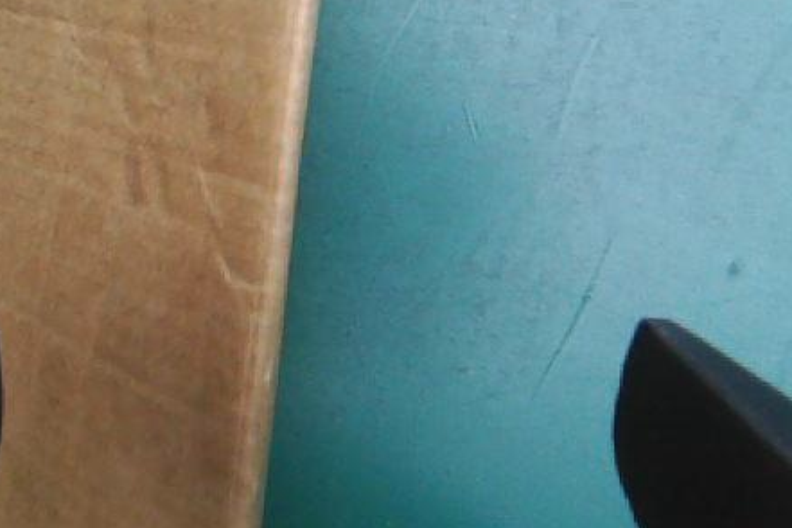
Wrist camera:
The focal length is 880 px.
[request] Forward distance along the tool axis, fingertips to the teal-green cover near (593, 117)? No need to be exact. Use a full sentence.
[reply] In the gripper's forward direction, the gap from the tips to the teal-green cover near (593, 117) measures 4 in.
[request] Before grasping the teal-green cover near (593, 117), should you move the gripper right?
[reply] yes
